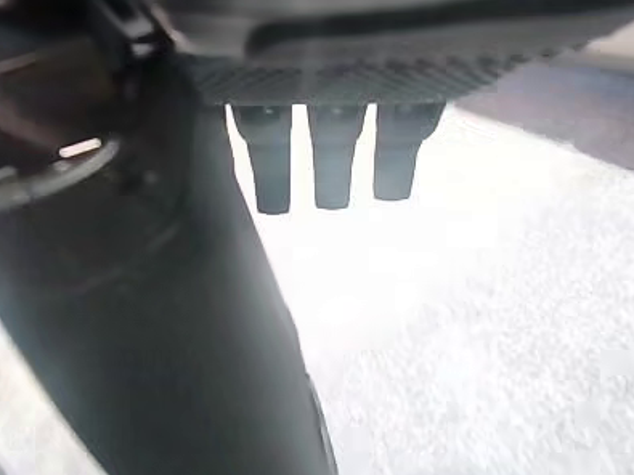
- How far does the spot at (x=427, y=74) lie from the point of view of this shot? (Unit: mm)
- Approximately 67 millimeters.
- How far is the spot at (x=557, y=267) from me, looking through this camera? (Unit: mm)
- Approximately 574 millimeters.
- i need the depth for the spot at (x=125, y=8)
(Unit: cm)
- Approximately 5.0 centimeters.
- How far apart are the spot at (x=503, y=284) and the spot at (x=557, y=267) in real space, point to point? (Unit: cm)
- Approximately 6.3 centimeters.
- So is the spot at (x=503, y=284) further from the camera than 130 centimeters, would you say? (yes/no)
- No.
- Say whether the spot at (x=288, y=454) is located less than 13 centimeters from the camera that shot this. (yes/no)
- Yes.
